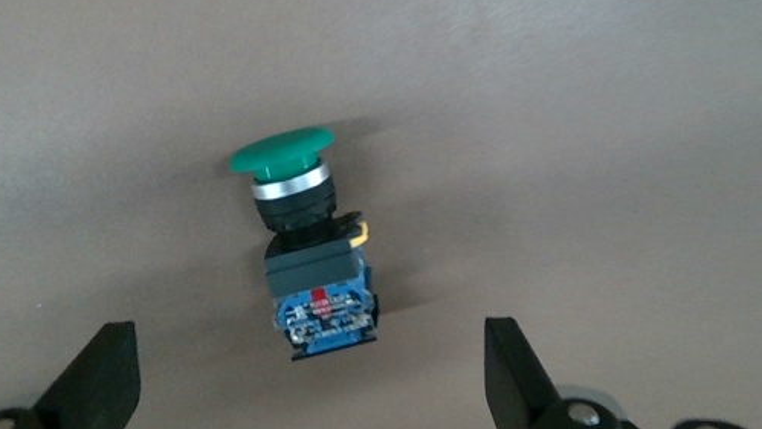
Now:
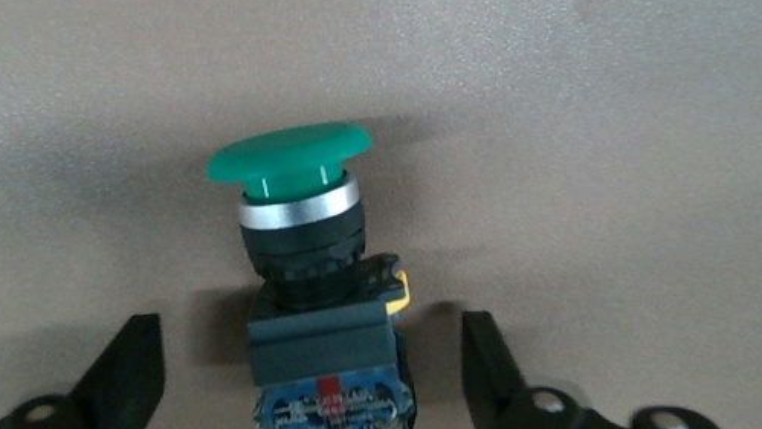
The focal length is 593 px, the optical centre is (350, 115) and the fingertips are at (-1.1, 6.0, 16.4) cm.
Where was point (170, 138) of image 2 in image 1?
[201, 146]
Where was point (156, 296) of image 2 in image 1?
[201, 252]
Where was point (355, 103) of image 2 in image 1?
[325, 112]
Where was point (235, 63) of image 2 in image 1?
[240, 92]
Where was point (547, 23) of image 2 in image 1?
[449, 48]
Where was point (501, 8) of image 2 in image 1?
[417, 40]
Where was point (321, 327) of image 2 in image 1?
[311, 258]
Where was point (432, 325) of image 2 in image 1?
[386, 254]
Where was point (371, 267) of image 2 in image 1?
[343, 221]
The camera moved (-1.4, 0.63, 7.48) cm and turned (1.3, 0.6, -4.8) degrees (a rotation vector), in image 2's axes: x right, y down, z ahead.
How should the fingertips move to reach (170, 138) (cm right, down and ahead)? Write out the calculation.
In image 1: (201, 146)
Lens distortion: small
Corrected for the turn = (201, 146) rotated by (-1.3, -0.6, 4.8) degrees = (192, 147)
Parallax in x = 192 − 170 = 22 px
Pixels from centre = 192 − 350 = -158 px
Depth = (focal length × move right − pixels from centre × move ahead) / parallax = (593 × (-1.4) − (-158) × 7.48) / 22 = (-830.2 − (-1181.84)) / 22 = 351.64 / 22 = 16.0 cm
Right of the camera = (x − centre x) × depth / focal length = (170 − 350) × 16.0 / 593 = -4.9 cm
Down from the camera = (y − centre y) × depth / focal length = (138 − 115) × 16.0 / 593 = 0.6 cm
Offset = (right, down, depth) − fingertips = (-4.9, 0.6, 16.0) − (-1.1, 6.0, 16.4) = (-3.8, -5.4, -0.4) cm
Between the fingers? no
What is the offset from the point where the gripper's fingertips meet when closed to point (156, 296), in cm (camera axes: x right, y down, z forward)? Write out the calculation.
In image 1: (201, 252)
Lens distortion: small
Corrected for the turn = (201, 252) rotated by (-1.3, -0.6, 4.8) degrees = (182, 253)
Parallax in y = 253 − 296 = -43 px
Pixels from centre = 253 − 115 = 138 px
Depth = (focal length × move down − pixels from centre × move ahead) / parallax = (593 × 0.63 − 138 × 7.48) / (-43) = (373.59 − 1032.24) / (-43) = -658.65 / (-43) = 15.3 cm
Right of the camera = (x − centre x) × depth / focal length = (156 − 350) × 15.3 / 593 = -5.0 cm
Down from the camera = (y − centre y) × depth / focal length = (296 − 115) × 15.3 / 593 = 4.7 cm
Offset = (right, down, depth) − fingertips = (-5.0, 4.7, 15.3) − (-1.1, 6.0, 16.4) = (-3.9, -1.3, -1.1) cm
Between the fingers? maybe
